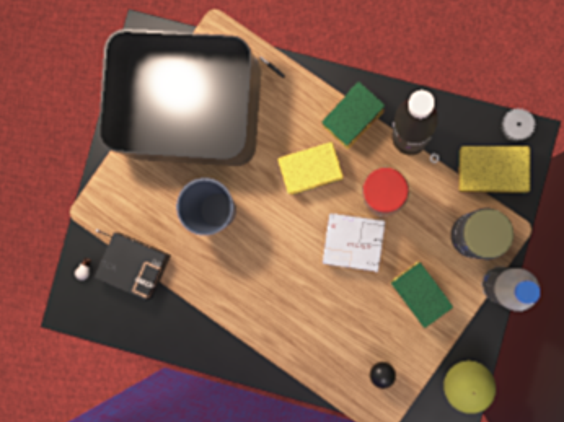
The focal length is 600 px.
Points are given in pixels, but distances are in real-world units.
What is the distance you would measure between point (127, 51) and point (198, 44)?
0.396 ft

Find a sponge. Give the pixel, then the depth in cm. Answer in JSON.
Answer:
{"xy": [421, 295], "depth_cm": 92.0}

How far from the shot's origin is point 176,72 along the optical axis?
1028 millimetres

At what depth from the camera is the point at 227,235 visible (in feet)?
3.29

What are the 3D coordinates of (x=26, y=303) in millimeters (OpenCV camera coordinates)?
(-758, 280, 1903)

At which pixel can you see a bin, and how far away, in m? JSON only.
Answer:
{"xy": [180, 96], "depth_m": 1.024}

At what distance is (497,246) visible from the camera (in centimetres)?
79.8

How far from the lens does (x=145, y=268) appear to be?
987mm

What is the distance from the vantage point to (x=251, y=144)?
0.97 m

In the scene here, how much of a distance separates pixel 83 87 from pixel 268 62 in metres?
1.08

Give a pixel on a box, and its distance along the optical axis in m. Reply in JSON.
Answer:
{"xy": [354, 241], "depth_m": 0.941}

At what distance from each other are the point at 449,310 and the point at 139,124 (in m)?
0.58

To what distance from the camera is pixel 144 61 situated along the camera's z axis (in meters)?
1.04

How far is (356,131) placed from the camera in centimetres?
94.4

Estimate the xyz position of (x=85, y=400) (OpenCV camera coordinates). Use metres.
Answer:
(-0.579, 0.564, 1.858)

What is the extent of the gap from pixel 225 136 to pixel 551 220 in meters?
0.63

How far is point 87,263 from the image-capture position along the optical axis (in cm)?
102.0
